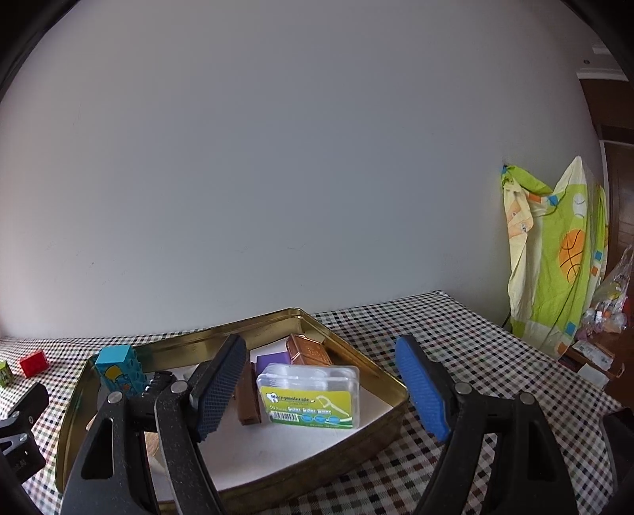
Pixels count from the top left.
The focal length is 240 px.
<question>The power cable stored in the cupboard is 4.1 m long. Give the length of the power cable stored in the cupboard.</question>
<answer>4.1 m</answer>
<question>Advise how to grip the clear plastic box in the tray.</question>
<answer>Hold it gently by its sides, without squeezing hard.</answer>
<question>Is the floss box at (311, 396) farther from the camera than the gold tray at (357, 359)?</question>
<answer>nope</answer>
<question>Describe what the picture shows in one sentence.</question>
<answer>Black gripper jaws reach over a checkered tablecloth with a gold-rimmed tray of small items, including a clear plastic box and a teal cube, against a plain pale wall with a bright green patterned cloth hanging at the right.</answer>
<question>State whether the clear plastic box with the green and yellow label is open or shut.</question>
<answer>Shut</answer>
